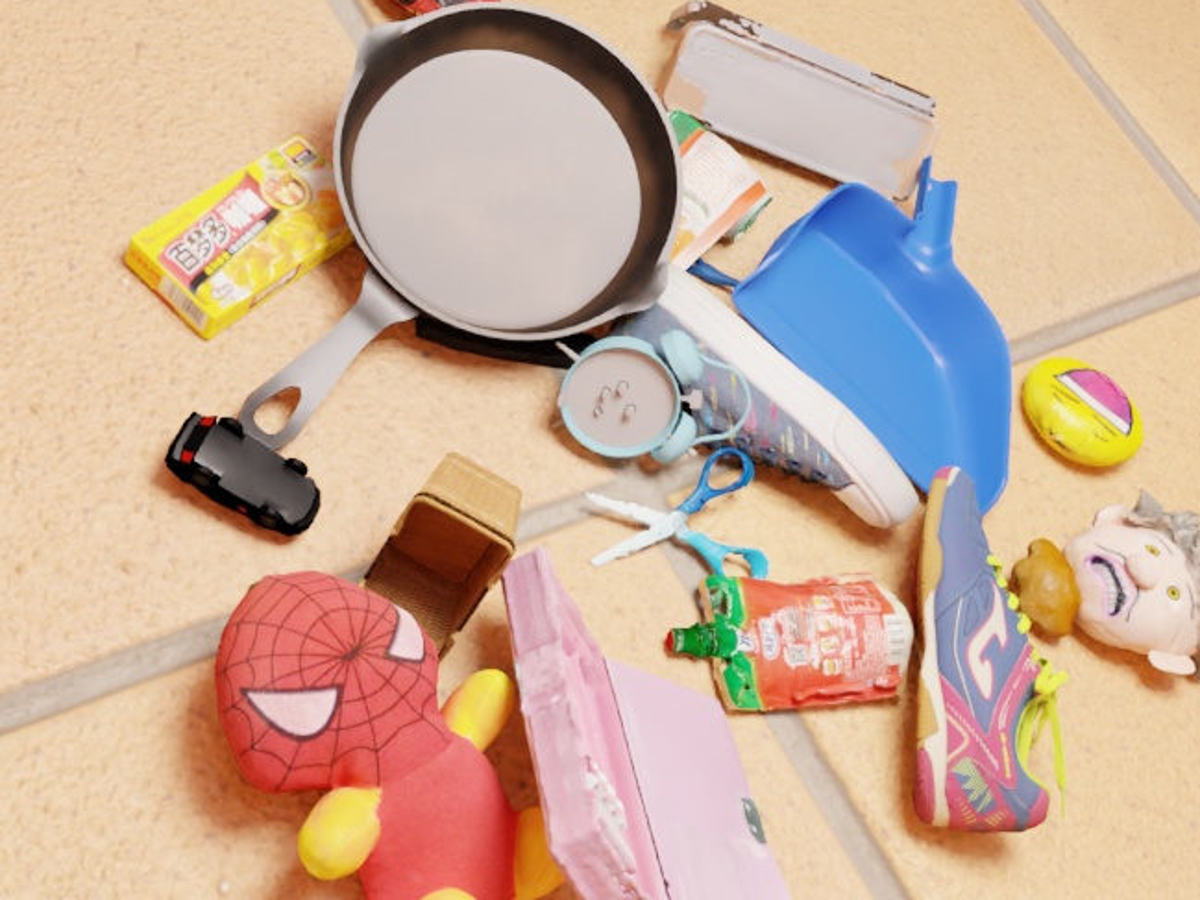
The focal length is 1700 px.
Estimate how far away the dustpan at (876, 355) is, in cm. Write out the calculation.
Edge pixels: (768, 250), (1005, 485)
Physical span across the line of sight: about 23.6 cm
Span in the image = sqrt((1005 - 768)^2 + (485 - 250)^2) = 334 px
Distance from the camera = focal length * physical span / span in the image = 1700 * 23.6 / 334 = 120.1 cm
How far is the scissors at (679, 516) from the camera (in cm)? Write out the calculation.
Edge pixels: (590, 560), (767, 560)
Physical span across the line of sight: about 11.0 cm
Span in the image = 767 - 590 = 177 px
Distance from the camera = focal length * physical span / span in the image = 1700 * 11.0 / 177 = 105.6 cm
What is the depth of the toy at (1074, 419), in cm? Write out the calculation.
Edge pixels: (1023, 411), (1135, 411)
Physical span across the line of sight: about 8.2 cm
Span in the image = 1135 - 1023 = 112 px
Distance from the camera = focal length * physical span / span in the image = 1700 * 8.2 / 112 = 124.5 cm
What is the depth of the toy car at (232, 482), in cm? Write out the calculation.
Edge pixels: (179, 429), (315, 518)
Physical span across the line of sight: about 9.2 cm
Span in the image = sqrt((315 - 179)^2 + (518 - 429)^2) = 163 px
Distance from the camera = focal length * physical span / span in the image = 1700 * 9.2 / 163 = 96.0 cm
